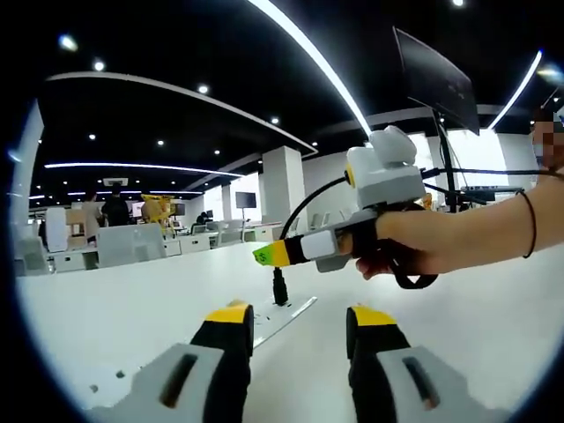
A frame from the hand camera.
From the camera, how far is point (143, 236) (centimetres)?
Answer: 83.8 centimetres from the camera.
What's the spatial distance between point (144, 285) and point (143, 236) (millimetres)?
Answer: About 849 millimetres.
